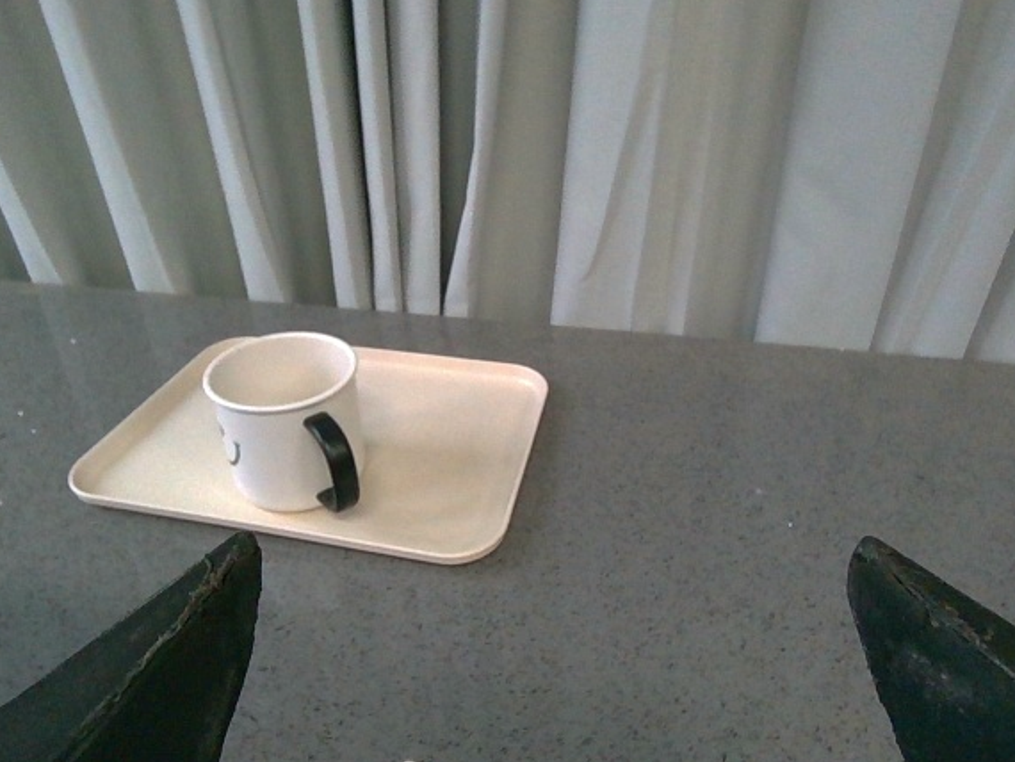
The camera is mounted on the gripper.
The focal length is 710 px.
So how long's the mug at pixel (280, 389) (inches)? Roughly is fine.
It comes to about 5 inches.
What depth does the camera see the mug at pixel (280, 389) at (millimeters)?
498 millimeters or so.
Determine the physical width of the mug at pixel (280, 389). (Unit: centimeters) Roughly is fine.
Approximately 8 centimeters.
